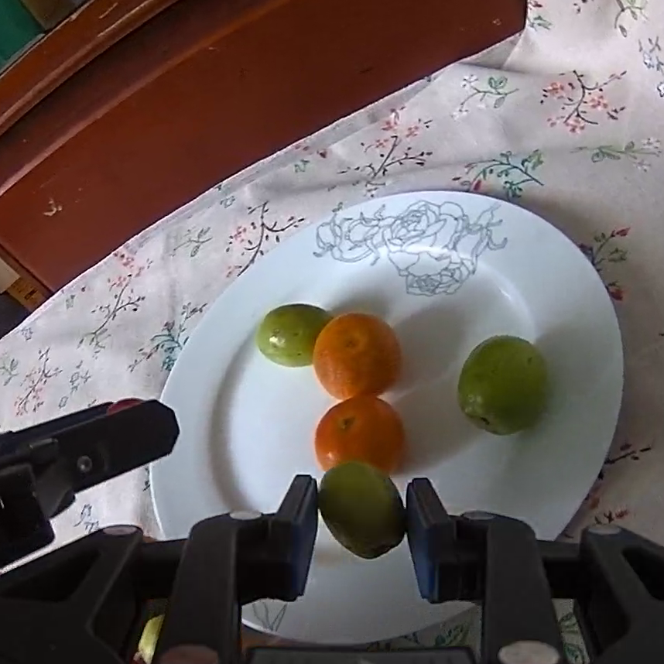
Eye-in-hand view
If you stood beside the camera facing the same way as the lens, which side is the green fruit located at (501, 388) on, left or right?
right
Splitting the photo down the middle, which half would be wrong to throw away if the part of the white plate located at (453, 268) is needed, left or right?
right
